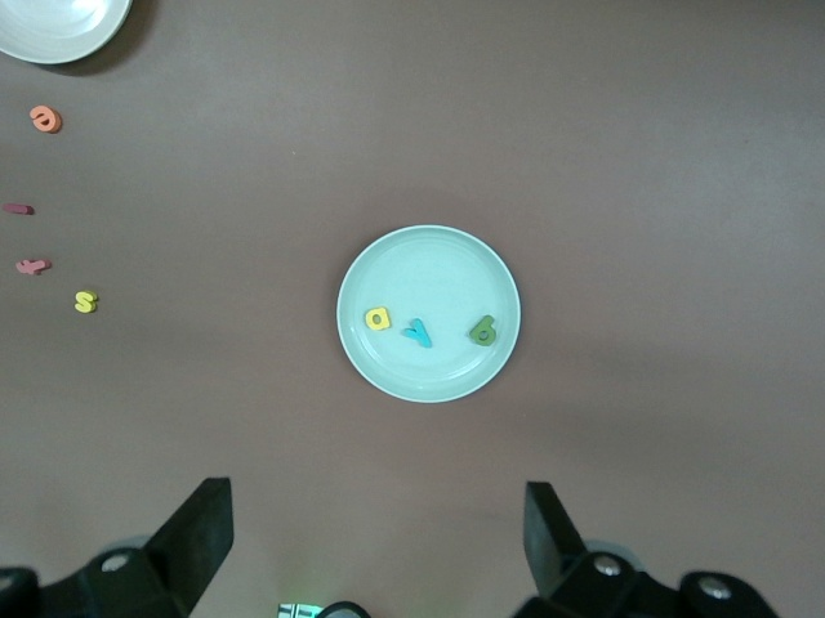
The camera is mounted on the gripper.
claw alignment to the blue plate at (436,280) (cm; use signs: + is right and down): +3.7, -4.9
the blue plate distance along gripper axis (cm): 39.5
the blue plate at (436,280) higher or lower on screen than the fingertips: higher
